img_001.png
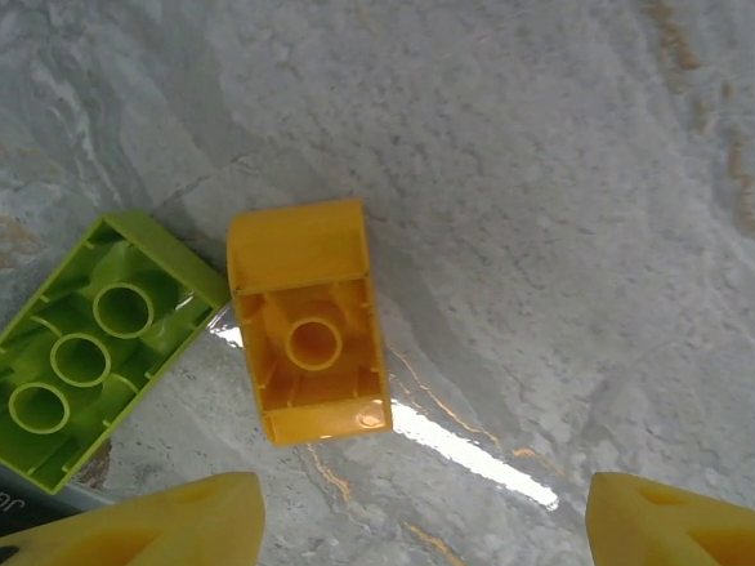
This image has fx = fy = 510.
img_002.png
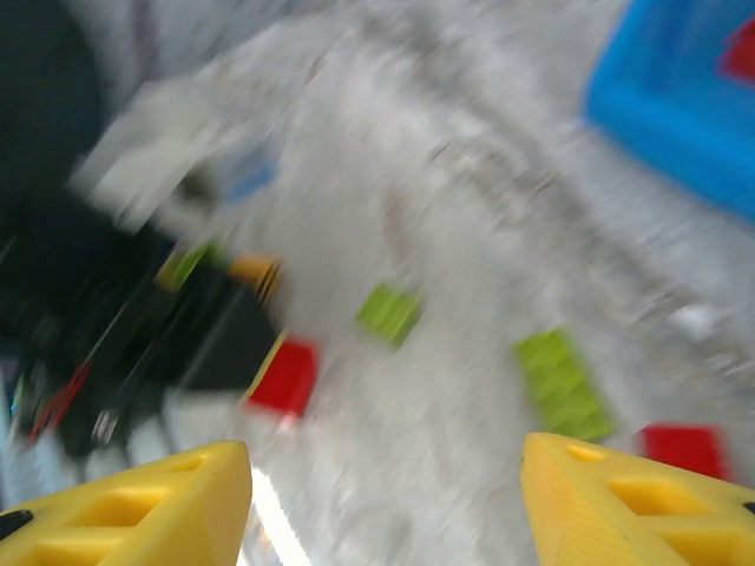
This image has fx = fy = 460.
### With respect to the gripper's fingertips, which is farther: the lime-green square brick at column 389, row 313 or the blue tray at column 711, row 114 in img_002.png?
The blue tray.

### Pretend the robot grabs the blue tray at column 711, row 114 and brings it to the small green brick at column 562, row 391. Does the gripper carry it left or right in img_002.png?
Left.

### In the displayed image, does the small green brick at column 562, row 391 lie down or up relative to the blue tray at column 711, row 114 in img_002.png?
Down.

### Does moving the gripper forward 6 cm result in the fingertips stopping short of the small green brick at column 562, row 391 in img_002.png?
Yes.

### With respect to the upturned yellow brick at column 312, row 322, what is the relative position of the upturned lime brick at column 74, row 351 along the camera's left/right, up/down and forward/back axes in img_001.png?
Left: 5.6 cm, down: 0.7 cm, back: 0.1 cm.

